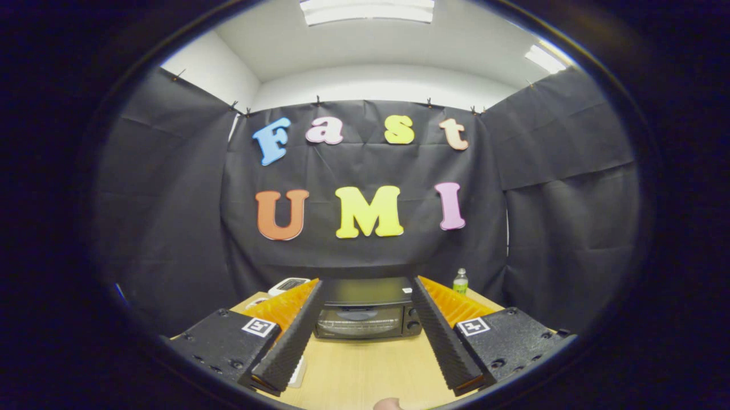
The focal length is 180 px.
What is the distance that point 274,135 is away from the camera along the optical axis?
3.238ft

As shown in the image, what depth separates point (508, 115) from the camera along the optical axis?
0.83 m

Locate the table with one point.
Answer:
(365, 370)

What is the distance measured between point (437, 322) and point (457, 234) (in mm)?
982

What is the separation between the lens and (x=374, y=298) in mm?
459

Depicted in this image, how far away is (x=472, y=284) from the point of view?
88.4cm

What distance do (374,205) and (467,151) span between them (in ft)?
2.50

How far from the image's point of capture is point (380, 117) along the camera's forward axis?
3.608ft

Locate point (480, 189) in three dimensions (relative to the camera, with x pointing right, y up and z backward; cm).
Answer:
(68.7, 13.4, -99.0)

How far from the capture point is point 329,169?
99.2 centimetres

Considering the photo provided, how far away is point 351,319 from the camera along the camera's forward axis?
1.258 feet

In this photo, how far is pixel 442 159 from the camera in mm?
1043

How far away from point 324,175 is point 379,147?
384mm

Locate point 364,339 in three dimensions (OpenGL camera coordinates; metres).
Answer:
(-0.017, -0.456, -0.417)

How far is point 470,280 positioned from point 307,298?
1.09m

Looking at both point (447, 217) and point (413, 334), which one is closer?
point (413, 334)

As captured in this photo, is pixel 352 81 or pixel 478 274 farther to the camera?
pixel 352 81

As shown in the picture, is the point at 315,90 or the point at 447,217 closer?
the point at 447,217
